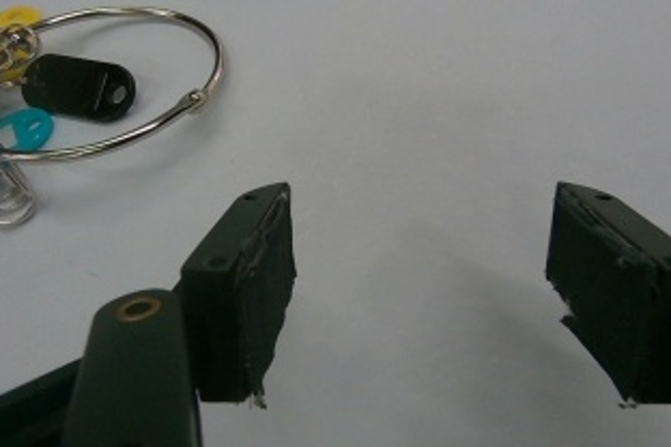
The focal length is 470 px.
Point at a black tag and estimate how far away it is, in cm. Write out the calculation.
Position in the image: (80, 87)
Endpoints: (73, 114), (84, 62)
Apparent size = √((84 - 73)² + (114 - 62)²) = 53 px
Actual size ≈ 2.0 cm
Depth = focal length × actual size / apparent size = 470 × 2.0 / 53 = 17.7 cm
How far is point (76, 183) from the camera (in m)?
0.152
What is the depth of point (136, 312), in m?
0.065
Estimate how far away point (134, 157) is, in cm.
15.6
